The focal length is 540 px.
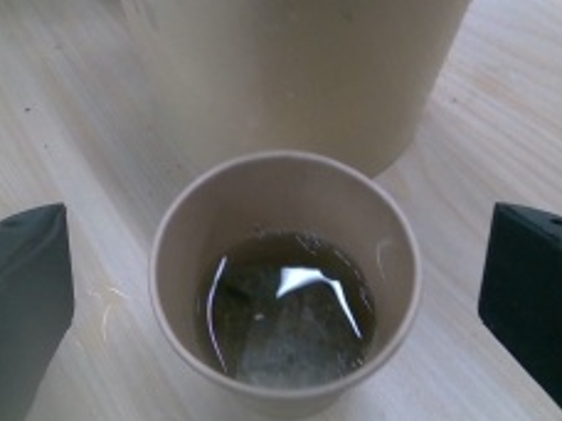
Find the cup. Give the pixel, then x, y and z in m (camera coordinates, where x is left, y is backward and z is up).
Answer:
(287, 274), at (-0.002, -0.187, -0.022)

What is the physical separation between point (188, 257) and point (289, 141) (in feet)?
0.231

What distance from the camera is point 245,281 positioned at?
18.6 cm

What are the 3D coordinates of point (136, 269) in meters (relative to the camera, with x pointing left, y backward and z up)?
(0.065, -0.235, -0.026)

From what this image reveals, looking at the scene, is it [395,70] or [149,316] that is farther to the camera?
[149,316]

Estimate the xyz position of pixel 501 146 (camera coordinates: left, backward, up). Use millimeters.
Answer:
(-105, -267, 31)

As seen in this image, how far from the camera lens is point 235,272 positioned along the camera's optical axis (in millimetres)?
188

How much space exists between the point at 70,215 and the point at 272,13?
0.153 metres

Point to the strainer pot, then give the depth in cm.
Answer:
[299, 25], 15.4 cm

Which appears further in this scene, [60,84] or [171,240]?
[60,84]

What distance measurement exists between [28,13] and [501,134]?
11.54 inches

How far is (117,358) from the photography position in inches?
8.42

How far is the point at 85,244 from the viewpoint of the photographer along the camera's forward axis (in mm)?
241

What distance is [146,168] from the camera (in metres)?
0.263

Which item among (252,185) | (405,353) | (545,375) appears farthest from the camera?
(405,353)

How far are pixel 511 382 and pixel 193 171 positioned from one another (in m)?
0.163

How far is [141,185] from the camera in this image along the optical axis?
25.8cm

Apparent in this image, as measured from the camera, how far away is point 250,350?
17.0 cm

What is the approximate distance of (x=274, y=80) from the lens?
0.178 m
